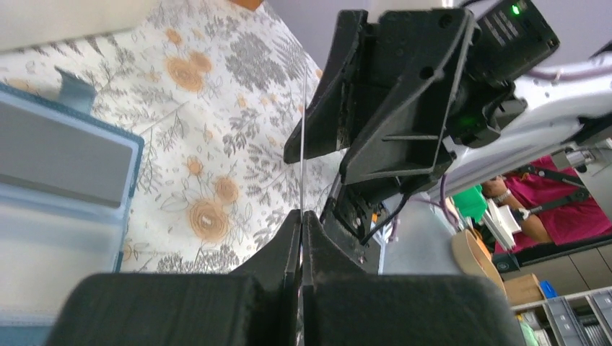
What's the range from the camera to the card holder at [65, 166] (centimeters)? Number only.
20.0
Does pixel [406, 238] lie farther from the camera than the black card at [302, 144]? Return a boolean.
true
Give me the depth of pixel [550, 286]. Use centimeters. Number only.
331.0
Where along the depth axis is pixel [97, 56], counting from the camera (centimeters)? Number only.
26.9
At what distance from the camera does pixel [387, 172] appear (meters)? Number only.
0.189
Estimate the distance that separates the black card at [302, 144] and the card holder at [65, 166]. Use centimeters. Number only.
15.6
